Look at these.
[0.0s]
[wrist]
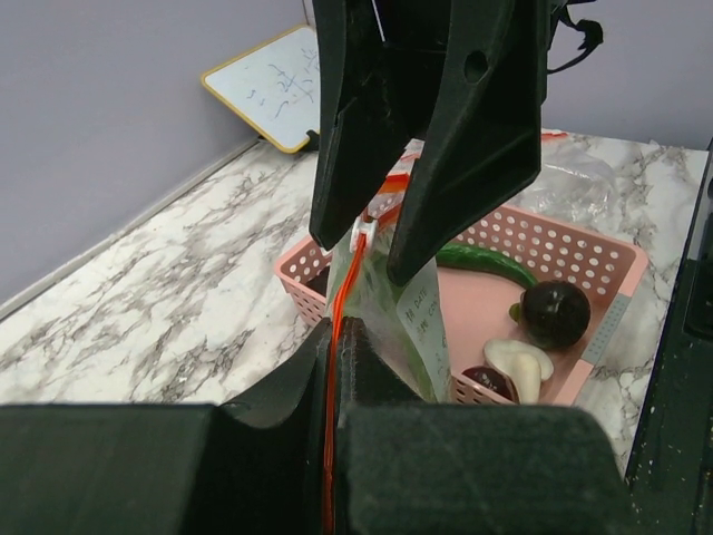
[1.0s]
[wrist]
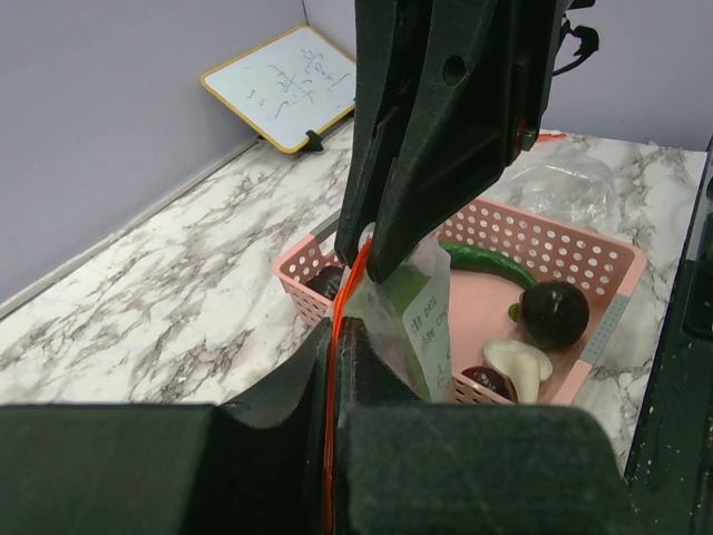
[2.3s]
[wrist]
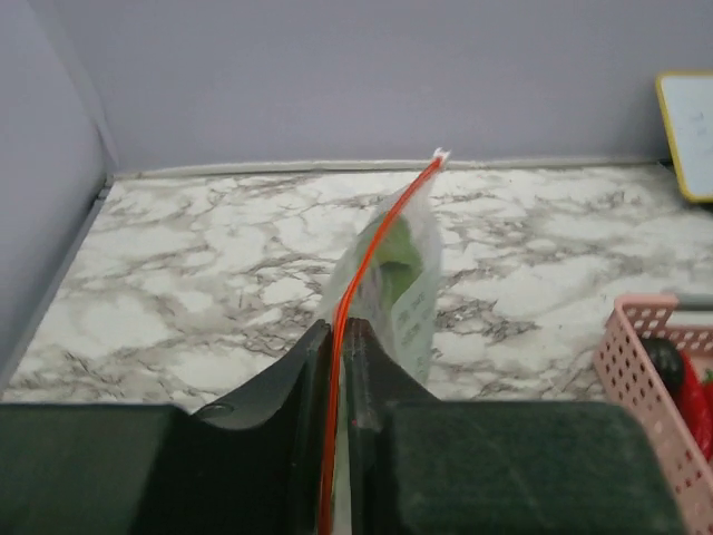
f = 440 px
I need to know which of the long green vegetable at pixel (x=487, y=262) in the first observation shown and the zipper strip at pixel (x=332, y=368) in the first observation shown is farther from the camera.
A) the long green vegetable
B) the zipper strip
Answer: A
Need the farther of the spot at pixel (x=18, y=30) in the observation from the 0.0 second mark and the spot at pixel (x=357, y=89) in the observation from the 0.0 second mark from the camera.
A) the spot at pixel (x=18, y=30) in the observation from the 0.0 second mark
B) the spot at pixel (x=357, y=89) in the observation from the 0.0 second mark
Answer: A
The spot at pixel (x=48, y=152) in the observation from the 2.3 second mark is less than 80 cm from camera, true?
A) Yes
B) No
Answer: A
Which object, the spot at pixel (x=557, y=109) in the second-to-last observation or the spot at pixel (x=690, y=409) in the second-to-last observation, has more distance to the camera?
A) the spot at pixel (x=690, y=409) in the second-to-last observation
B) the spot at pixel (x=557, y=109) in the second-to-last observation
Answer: B
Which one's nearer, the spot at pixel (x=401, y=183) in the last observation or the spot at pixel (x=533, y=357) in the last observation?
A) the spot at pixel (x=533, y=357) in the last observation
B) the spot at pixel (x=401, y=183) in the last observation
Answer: A
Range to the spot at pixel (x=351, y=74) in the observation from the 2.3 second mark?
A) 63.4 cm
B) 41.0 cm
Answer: A
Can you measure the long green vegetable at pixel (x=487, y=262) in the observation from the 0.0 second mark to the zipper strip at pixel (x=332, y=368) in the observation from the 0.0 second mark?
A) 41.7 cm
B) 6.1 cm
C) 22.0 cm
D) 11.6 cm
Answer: A
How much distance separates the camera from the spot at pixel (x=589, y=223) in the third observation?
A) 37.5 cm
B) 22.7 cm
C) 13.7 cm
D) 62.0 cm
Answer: D
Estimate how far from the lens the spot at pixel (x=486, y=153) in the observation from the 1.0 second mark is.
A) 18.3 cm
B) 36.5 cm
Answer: A
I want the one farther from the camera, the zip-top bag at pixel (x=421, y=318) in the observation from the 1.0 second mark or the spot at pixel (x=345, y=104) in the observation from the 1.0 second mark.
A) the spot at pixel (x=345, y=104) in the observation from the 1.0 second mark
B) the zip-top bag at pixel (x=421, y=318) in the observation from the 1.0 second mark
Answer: A
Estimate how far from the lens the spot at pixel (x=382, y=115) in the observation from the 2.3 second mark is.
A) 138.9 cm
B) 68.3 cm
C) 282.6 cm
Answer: B
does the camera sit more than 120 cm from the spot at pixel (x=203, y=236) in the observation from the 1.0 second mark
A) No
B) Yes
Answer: A
